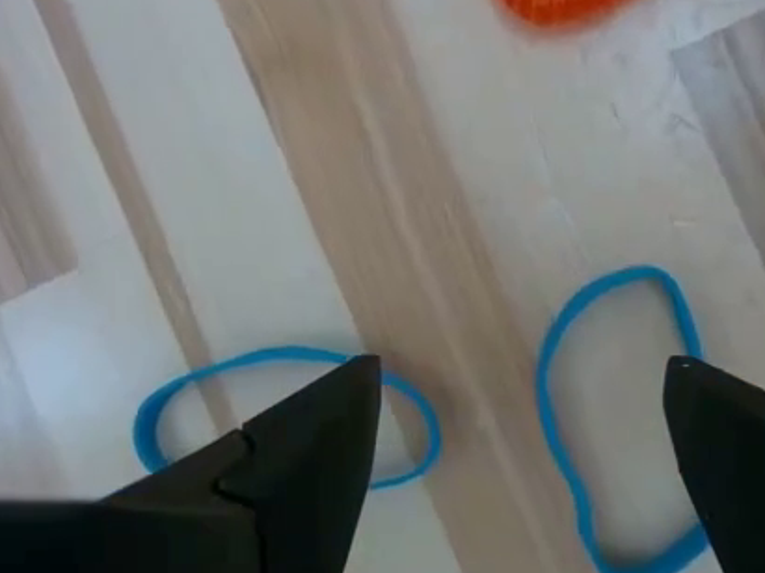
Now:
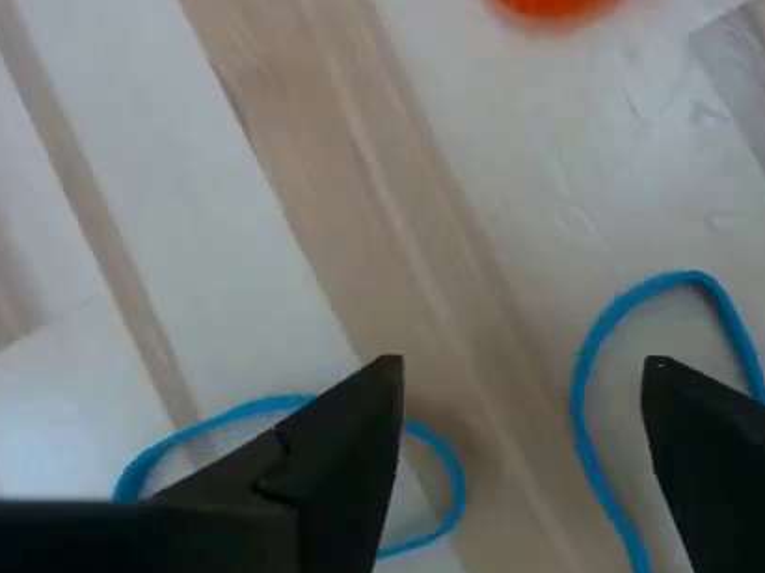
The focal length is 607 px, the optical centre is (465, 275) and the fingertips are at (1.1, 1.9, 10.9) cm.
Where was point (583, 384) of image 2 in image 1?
[549, 356]
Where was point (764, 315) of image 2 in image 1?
[711, 310]
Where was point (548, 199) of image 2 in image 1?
[533, 191]
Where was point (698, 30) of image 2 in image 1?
[683, 48]
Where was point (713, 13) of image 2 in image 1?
[698, 34]
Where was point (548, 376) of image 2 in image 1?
[520, 347]
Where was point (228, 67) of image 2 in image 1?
[250, 45]
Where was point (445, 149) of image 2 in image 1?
[445, 137]
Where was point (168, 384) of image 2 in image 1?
[183, 324]
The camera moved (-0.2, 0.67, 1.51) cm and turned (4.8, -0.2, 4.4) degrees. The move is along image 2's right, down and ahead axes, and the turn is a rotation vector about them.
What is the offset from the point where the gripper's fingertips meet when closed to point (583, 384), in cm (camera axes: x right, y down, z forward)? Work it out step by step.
In image 1: (549, 356)
Lens distortion: small
Corrected for the turn = (549, 356) rotated by (-4.8, 0.2, -4.4) degrees = (560, 402)
Disparity in x = 560 - 583 = -23 px
Pixels from centre = 560 - 465 = 95 px
Depth = (focal length * move right - pixels from centre * move ahead) / disparity = (607 * (-0.2) - 95 * 1.51) / (-23) = (-121.4 - 143.45) / (-23) = -264.85 / (-23) = 11.5 cm
Right of the camera = (x - centre x) * depth / focal length = (583 - 465) * 11.5 / 607 = 2.2 cm
Down from the camera = (y - centre y) * depth / focal length = (384 - 275) * 11.5 / 607 = 2.1 cm
Offset = (right, down, depth) - fingertips = (2.2, 2.1, 11.5) - (1.1, 1.9, 10.9) = (1.1, 0.2, 0.6) cm
Is that point where the fingertips would close? yes
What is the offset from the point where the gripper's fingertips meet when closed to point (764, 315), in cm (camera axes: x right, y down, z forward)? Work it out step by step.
In image 1: (711, 310)
Lens distortion: small
Corrected for the turn = (711, 310) rotated by (-4.8, 0.2, -4.4) degrees = (719, 342)
Disparity in x = 719 - 764 = -45 px
Pixels from centre = 719 - 465 = 254 px
Depth = (focal length * move right - pixels from centre * move ahead) / disparity = (607 * (-0.2) - 254 * 1.51) / (-45) = (-121.4 - 383.54) / (-45) = -504.94 / (-45) = 11.2 cm
Right of the camera = (x - centre x) * depth / focal length = (764 - 465) * 11.2 / 607 = 5.5 cm
Down from the camera = (y - centre y) * depth / focal length = (315 - 275) * 11.2 / 607 = 0.7 cm
Offset = (right, down, depth) - fingertips = (5.5, 0.7, 11.2) - (1.1, 1.9, 10.9) = (4.4, -1.2, 0.3) cm
Is that point where the fingertips would close? maybe
